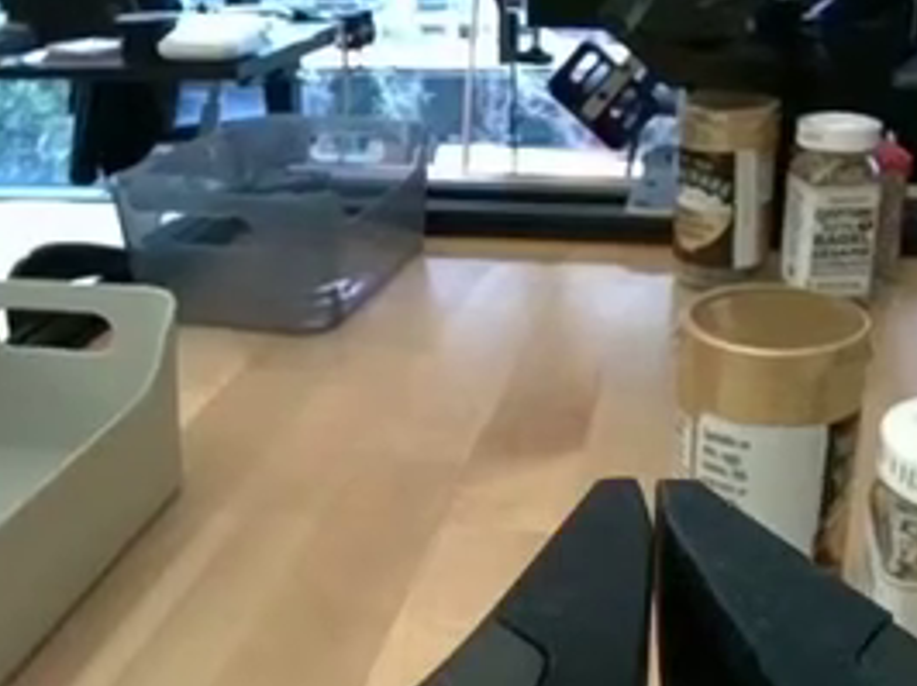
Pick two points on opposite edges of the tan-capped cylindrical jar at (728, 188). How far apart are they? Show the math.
Real span ≈ 5.2 cm
Endpoints: (679, 186), (768, 191)
Span in pixels = √((768 - 679)² + (191 - 186)²) = 89 px
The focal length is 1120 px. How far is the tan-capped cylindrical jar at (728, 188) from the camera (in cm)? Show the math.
Distance = focal length · real span / span in pixels = 1120 · 5.2 / 89 = 65.4 cm
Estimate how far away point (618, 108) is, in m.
0.613
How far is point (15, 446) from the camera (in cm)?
49.9
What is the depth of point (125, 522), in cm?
42.7
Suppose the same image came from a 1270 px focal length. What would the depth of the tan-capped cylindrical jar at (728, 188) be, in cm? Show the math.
Distance = focal length · real span / span in pixels = 1270 · 5.2 / 89 = 74.2 cm
